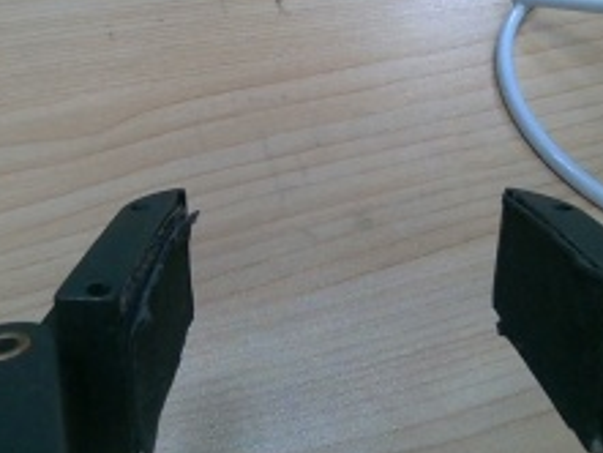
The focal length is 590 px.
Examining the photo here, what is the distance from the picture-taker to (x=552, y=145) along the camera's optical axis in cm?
18.5

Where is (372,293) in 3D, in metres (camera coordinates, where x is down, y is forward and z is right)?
(0.018, 0.161, 0.019)

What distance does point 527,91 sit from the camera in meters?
0.204

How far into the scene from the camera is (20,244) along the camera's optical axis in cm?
16.3

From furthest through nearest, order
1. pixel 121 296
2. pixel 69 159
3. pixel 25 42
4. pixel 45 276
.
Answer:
1. pixel 25 42
2. pixel 69 159
3. pixel 45 276
4. pixel 121 296

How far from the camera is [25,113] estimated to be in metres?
0.188

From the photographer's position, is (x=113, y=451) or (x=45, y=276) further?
(x=45, y=276)

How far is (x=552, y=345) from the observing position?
0.090 m

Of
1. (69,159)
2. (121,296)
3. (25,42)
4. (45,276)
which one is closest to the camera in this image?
(121,296)

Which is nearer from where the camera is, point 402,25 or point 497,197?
point 497,197

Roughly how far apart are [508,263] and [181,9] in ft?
0.537

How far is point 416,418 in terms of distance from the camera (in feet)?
0.475

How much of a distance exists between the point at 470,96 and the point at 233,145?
8.3cm

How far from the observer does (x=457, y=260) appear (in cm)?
16.8

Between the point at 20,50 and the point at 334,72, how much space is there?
0.364ft

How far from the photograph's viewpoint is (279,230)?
0.170 meters

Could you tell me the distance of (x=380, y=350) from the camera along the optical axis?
153mm

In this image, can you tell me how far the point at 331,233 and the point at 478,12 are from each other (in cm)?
11.6

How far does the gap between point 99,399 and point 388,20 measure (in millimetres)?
186

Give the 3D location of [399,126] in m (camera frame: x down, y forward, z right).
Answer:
(-0.033, 0.193, 0.032)

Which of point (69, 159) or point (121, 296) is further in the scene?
point (69, 159)

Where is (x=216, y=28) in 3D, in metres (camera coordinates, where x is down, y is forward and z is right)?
(-0.073, 0.213, -0.031)
